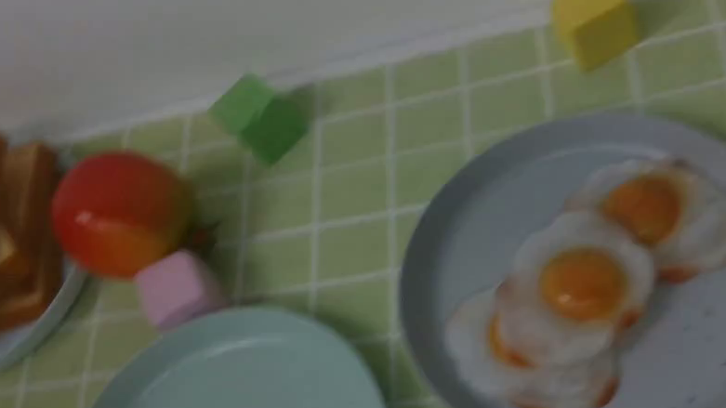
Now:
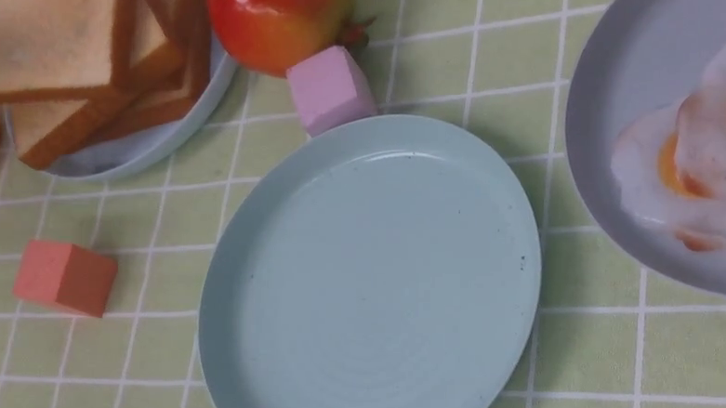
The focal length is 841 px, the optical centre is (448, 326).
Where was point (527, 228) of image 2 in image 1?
[377, 404]
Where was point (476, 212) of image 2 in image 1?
[329, 391]
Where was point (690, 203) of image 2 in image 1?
[517, 373]
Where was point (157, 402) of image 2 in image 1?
out of view
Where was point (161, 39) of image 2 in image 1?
[11, 249]
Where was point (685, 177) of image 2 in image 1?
[510, 350]
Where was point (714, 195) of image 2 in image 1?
[536, 365]
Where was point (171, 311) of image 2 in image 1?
out of view
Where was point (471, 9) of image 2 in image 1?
[308, 210]
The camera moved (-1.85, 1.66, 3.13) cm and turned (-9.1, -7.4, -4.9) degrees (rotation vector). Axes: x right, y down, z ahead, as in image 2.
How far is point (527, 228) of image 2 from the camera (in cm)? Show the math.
Same point in image 1: (377, 404)
Lens distortion: small
Corrected for the turn = (377, 404) rotated by (9.1, 7.4, 4.9) degrees = (485, 268)
Shift in x = 485 - 527 = -42 px
Pixels from centre = 485 - 448 = 37 px
Depth = (focal length * move right - pixels from centre * move ahead) / shift = (841 * (-1.85) - 37 * 3.13) / (-42) = (-1555.85 - 115.81) / (-42) = -1671.66 / (-42) = 39.8 cm
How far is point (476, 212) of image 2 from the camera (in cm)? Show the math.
Same point in image 1: (329, 391)
Lens distortion: small
Corrected for the turn = (329, 391) rotated by (9.1, 7.4, 4.9) degrees = (439, 251)
Shift in y = 251 - 212 = 39 px
Pixels from centre = 251 - 326 = -75 px
Depth = (focal length * move down - pixels from centre * move ahead) / shift = (841 * 1.66 - (-75) * 3.13) / 39 = (1396.06 - (-234.75)) / 39 = 1630.81 / 39 = 41.8 cm
